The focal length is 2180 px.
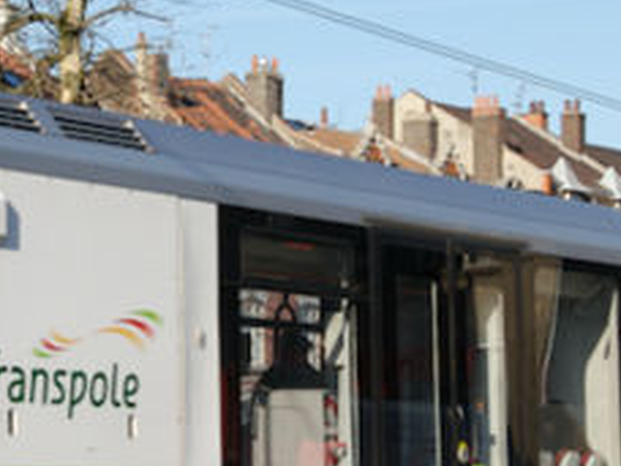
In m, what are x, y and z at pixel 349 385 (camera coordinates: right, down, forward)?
(0.22, 0.87, 12.42)

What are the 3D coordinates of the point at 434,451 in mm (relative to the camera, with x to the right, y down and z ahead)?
(736, 1297, 13025)

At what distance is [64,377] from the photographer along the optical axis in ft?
34.7

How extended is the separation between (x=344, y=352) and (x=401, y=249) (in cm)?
93

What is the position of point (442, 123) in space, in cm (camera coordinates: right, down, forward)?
(468, -387, 7769)

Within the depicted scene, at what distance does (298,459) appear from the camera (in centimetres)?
1199

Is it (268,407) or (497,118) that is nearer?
(268,407)

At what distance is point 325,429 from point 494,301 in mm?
2026

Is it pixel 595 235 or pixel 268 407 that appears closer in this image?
pixel 268 407

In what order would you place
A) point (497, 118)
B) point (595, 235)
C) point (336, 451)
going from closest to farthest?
point (336, 451) < point (595, 235) < point (497, 118)

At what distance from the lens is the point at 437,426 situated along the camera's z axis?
43.0 feet

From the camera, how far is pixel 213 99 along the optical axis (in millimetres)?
68104

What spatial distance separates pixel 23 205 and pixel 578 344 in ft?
17.0

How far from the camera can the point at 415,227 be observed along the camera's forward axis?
1323 centimetres

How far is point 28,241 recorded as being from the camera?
34.6 ft

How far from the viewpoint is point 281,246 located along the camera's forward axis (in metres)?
12.2

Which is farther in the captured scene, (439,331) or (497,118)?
(497,118)

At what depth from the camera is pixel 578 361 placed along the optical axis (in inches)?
571

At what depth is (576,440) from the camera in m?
14.4

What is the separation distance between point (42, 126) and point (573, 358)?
4.83 m

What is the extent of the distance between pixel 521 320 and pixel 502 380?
0.47 m

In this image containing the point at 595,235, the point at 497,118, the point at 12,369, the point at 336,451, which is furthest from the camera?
the point at 497,118

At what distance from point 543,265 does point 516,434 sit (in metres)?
1.20
